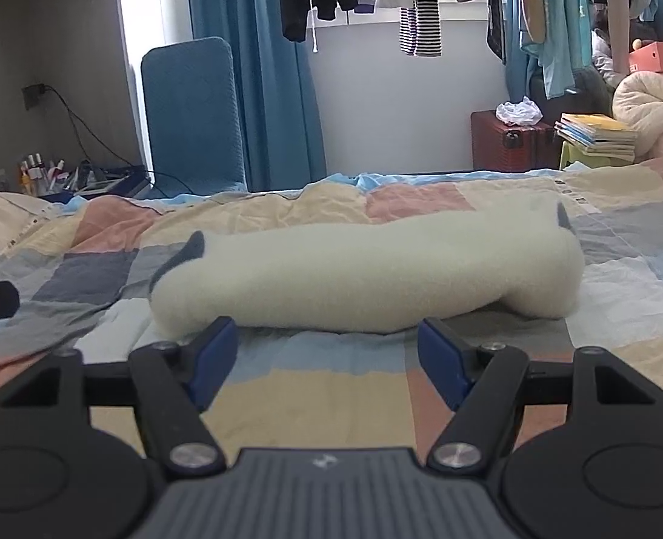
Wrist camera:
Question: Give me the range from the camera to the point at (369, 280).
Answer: About 0.44 meters.

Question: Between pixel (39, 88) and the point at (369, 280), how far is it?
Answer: About 1.62 meters.

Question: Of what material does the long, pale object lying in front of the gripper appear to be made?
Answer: It appears to be made of soft, plush fabric.

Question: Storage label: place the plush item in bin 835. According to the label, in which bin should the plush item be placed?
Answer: Bin 835

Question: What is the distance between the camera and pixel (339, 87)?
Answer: About 2.21 meters.

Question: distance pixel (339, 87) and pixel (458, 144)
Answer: About 0.73 meters.

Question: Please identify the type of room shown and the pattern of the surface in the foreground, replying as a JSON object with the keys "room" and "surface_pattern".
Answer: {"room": "bedroom", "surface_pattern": "multicoloured patchwork of checks"}

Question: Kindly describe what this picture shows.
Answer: A long, cream-coloured plush object with dark grey-blue details lies on a checked bed cover in front of a black and blue gripper, with curtains, hanging clothes and various belongings in the background.

